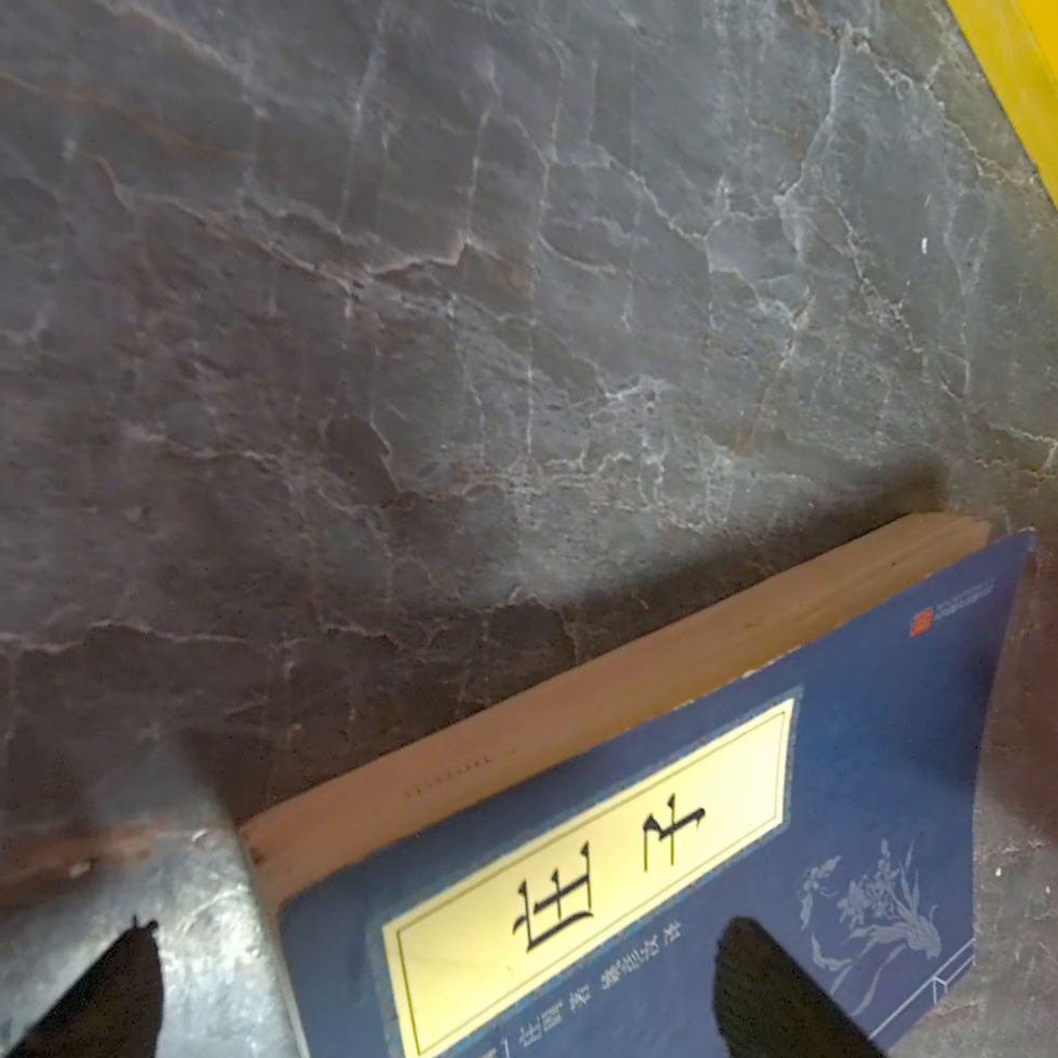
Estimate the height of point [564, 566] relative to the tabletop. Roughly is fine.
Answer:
0 cm
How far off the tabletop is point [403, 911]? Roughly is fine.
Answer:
2 cm
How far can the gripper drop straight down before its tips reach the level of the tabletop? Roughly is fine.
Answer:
3 cm
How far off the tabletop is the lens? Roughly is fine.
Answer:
11 cm
